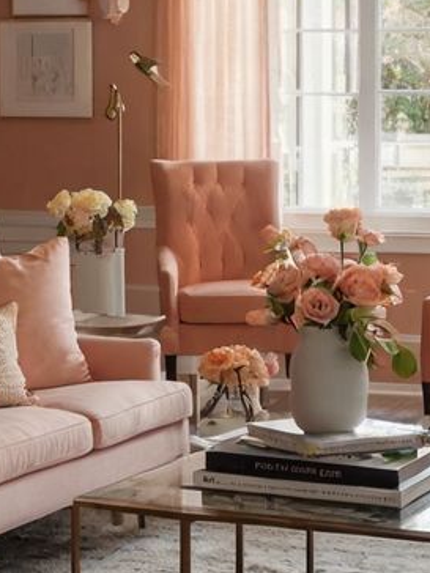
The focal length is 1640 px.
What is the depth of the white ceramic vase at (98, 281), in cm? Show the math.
Endpoints: (107, 249), (107, 317)
Real span ≈ 24.5 cm
Apparent span = 317 − 249 = 68 px
Distance from the camera = focal length × real span ÷ apparent span = 1640 × 24.5 ÷ 68 = 590.9 cm
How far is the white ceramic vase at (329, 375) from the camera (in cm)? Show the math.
Endpoints: (329, 329), (329, 434)
Real span ≈ 25.3 cm
Apparent span = 434 − 329 = 105 px
Distance from the camera = focal length × real span ÷ apparent span = 1640 × 25.3 ÷ 105 = 395.2 cm
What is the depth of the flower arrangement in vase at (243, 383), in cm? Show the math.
Endpoints: (198, 369), (278, 369)
Real span ≈ 23.6 cm
Apparent span = 278 − 198 = 80 px
Distance from the camera = focal length × real span ÷ apparent span = 1640 × 23.6 ÷ 80 = 483.8 cm
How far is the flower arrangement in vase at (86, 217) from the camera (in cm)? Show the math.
Endpoints: (47, 211), (138, 211)
Real span ≈ 32.1 cm
Apparent span = 138 − 47 = 91 px
Distance from the camera = focal length × real span ÷ apparent span = 1640 × 32.1 ÷ 91 = 578.5 cm
